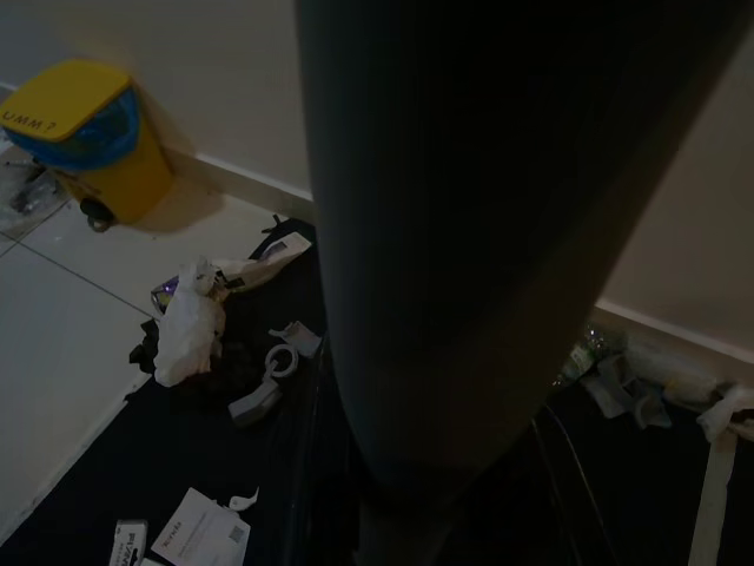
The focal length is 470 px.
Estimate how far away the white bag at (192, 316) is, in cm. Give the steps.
True size ≈ 16.2 cm
Edge pixels: (184, 379), (201, 258)
Size in the image = sqrt((201 - 184)^2 + (379 - 258)^2) = 122 px
Distance = focal length * true size / size in the image = 470 * 16.2 / 122 = 62.4 cm
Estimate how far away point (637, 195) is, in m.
0.05
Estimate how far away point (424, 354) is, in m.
0.06
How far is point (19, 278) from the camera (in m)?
0.80
